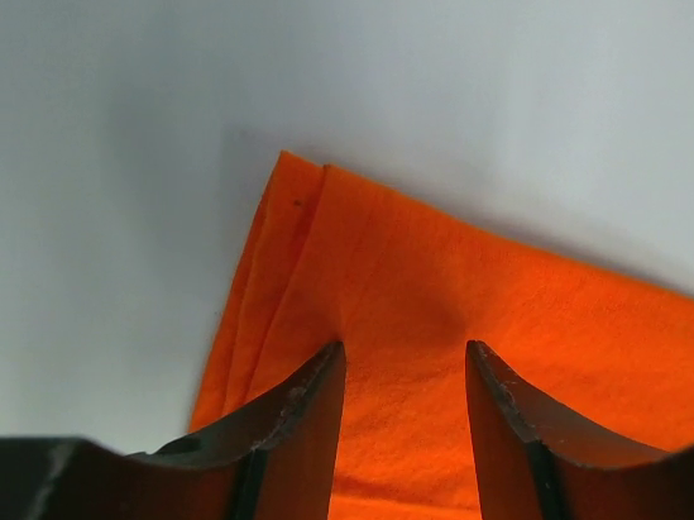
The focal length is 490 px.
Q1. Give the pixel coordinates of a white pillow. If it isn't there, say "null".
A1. null

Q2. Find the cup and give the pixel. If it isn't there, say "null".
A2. null

Q3. What's the horizontal offset of the cloth near <405, 405> from the tool tip in this view? If it isn't there, say "null".
A3. Right: 2 mm

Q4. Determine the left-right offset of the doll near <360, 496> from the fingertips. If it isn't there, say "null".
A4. null

